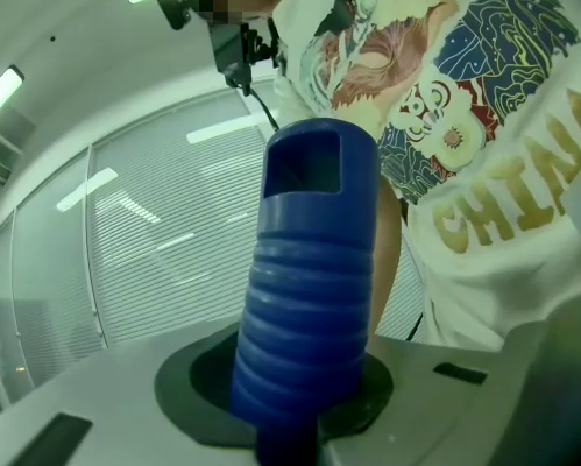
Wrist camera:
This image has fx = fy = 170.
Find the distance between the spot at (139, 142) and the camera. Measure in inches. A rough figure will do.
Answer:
The camera is 34 inches from the spot at (139, 142).
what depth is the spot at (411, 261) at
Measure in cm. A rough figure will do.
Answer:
I'd estimate 98 centimetres.
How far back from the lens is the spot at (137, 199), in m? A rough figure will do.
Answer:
That's 0.78 metres.
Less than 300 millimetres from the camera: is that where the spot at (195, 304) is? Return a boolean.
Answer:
False
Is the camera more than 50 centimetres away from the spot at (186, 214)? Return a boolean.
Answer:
True
